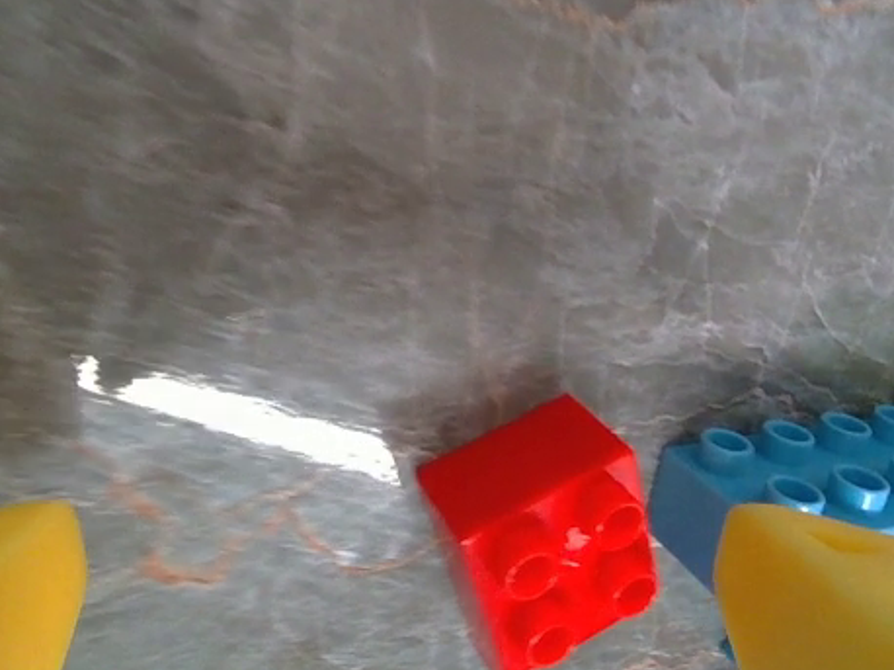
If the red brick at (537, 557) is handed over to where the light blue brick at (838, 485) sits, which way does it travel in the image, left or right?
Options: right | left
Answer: right
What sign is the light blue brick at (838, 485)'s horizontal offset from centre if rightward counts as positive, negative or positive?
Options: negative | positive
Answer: positive
